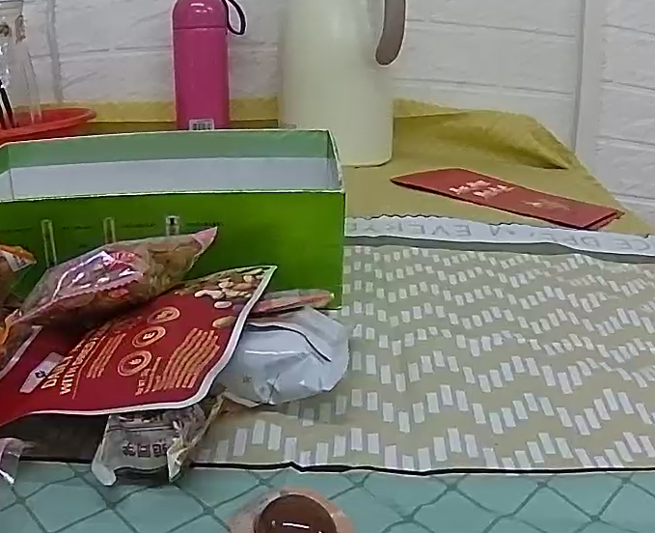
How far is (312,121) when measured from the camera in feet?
2.604

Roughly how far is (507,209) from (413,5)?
1.155ft

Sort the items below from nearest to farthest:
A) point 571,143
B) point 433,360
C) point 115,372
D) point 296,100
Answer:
point 115,372, point 433,360, point 296,100, point 571,143

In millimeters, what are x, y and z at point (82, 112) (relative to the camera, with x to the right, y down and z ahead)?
(-293, -198, 840)

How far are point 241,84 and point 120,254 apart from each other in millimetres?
626

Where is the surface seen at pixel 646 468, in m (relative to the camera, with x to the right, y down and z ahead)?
(0.136, 0.078, 0.273)

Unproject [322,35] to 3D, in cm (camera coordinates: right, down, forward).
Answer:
(-0.1, -25.4, 76.2)

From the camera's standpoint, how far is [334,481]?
0.263 m

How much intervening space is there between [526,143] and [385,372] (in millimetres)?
608

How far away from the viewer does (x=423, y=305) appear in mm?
421

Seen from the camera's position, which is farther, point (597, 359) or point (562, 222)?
point (562, 222)

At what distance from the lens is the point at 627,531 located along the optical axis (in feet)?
0.775

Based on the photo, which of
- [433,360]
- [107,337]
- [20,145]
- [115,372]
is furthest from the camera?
[20,145]

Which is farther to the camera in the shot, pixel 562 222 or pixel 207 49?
pixel 207 49

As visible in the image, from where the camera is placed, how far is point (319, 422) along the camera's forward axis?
0.303m

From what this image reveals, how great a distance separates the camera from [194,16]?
791 mm

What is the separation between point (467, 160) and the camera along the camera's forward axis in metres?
0.854

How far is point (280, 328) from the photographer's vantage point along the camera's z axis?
317 millimetres

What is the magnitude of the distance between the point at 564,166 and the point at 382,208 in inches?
13.39

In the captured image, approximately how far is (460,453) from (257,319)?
4.23 inches

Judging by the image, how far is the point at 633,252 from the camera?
1.798 ft

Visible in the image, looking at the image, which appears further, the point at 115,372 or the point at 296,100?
the point at 296,100

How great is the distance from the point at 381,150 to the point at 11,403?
60.1cm
